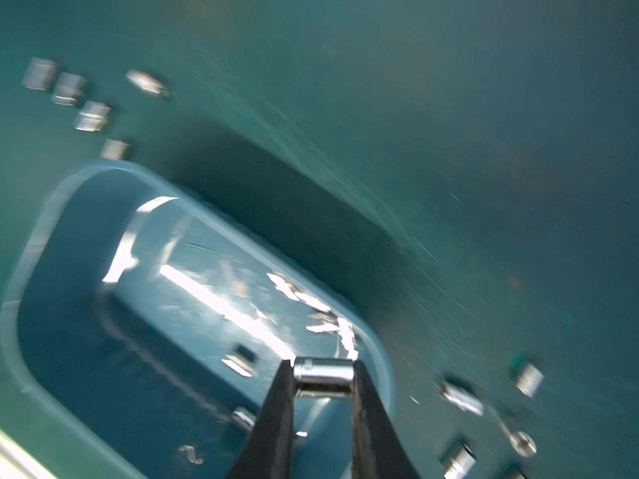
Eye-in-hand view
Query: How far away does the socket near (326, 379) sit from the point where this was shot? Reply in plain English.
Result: It's 9.0cm away.
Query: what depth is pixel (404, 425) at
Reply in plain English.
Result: The camera is 22.5cm from pixel (404, 425).
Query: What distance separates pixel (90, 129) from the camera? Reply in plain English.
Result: Estimated at 22.6cm.
